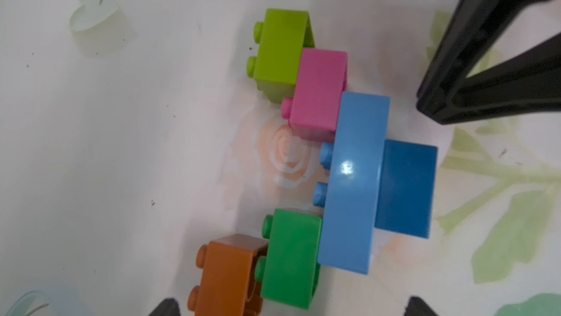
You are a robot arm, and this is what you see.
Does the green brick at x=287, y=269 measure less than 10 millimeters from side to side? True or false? False
